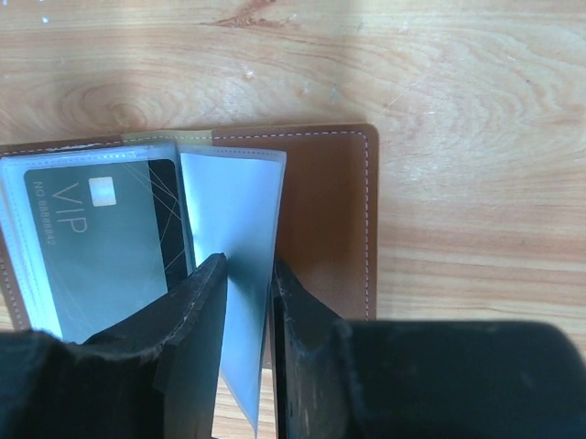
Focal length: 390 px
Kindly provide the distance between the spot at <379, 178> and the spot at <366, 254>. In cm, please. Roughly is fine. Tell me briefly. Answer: Estimated: 3 cm.
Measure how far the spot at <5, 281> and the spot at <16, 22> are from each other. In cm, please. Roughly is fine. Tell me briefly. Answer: That's roughly 10 cm.
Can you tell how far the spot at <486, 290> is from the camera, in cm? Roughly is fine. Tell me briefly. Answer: The spot at <486, 290> sits about 16 cm away.
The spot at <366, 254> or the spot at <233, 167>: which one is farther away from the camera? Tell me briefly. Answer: I'd go with the spot at <366, 254>.
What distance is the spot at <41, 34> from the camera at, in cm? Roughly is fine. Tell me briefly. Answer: Depth: 15 cm.
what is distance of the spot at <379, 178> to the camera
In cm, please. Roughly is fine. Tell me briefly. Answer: Looks like 15 cm.
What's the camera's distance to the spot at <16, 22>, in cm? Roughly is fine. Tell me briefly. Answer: Roughly 15 cm from the viewpoint.
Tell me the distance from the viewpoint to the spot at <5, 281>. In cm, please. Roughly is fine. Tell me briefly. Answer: Its depth is about 14 cm.
